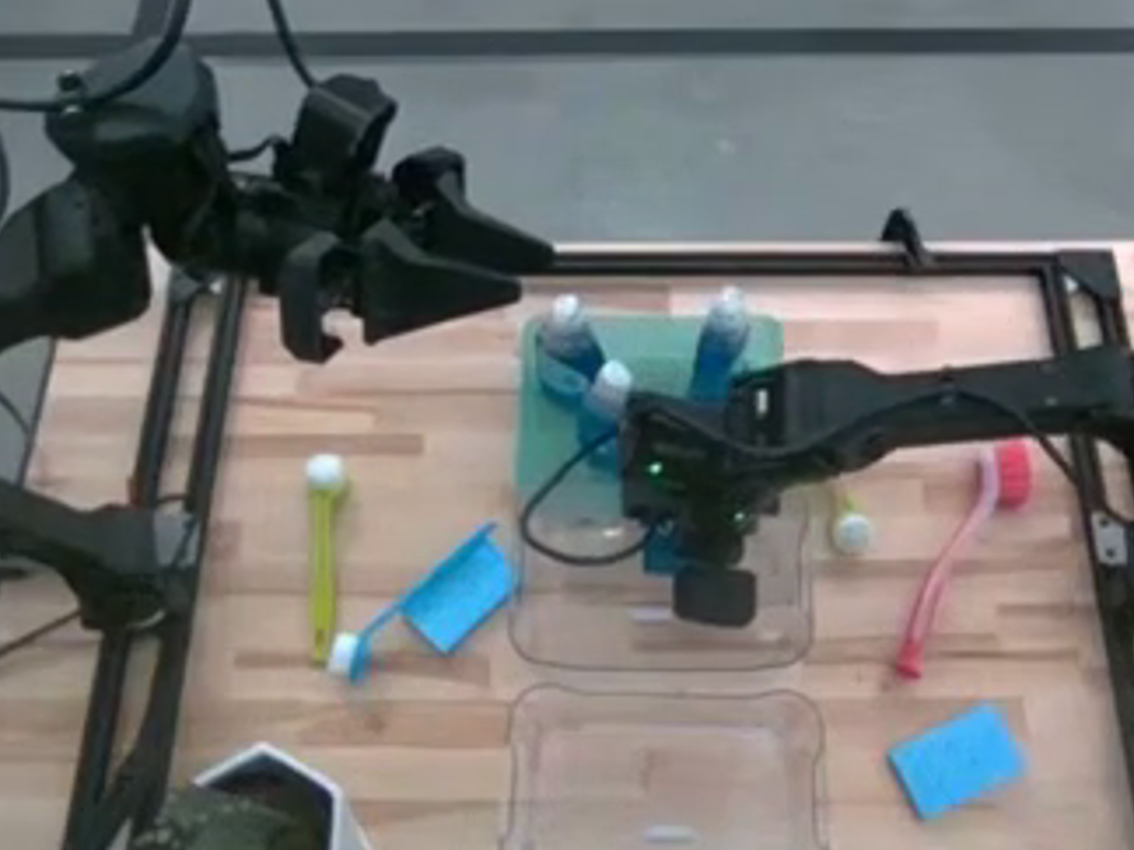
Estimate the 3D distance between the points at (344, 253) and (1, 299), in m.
0.199
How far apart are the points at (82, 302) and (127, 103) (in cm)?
12.0
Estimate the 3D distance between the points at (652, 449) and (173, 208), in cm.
34.7
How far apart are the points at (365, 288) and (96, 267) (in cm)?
14.3
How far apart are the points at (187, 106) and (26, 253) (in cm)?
13.7
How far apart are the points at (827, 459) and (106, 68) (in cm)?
46.7
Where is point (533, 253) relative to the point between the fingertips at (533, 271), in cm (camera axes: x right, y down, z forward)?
-0.2, -1.2, 2.2
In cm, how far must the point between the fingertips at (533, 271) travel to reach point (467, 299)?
4.2
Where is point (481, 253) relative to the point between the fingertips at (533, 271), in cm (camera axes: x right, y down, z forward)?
-3.1, -1.4, 3.3
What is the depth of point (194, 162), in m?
0.535
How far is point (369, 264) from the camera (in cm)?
52.6
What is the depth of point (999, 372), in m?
0.695
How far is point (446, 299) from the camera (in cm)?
54.8
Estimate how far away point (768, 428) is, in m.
0.737
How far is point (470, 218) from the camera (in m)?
0.598
